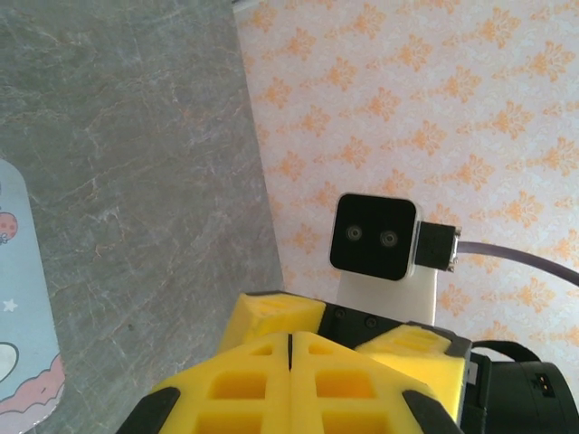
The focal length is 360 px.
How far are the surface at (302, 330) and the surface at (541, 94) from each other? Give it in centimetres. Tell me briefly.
approx 59.5 centimeters

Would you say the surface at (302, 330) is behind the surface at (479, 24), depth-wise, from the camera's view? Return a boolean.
false

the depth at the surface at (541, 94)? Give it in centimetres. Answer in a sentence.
I'd say 53.3 centimeters.

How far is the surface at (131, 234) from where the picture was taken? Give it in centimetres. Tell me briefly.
Somewhere near 33.4 centimeters.

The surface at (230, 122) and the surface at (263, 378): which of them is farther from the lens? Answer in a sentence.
I'd go with the surface at (230, 122).

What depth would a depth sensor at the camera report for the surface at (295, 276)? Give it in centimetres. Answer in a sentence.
I'd estimate 71.0 centimeters.

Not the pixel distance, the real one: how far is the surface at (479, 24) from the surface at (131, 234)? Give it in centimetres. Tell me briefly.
About 58.8 centimeters apart.

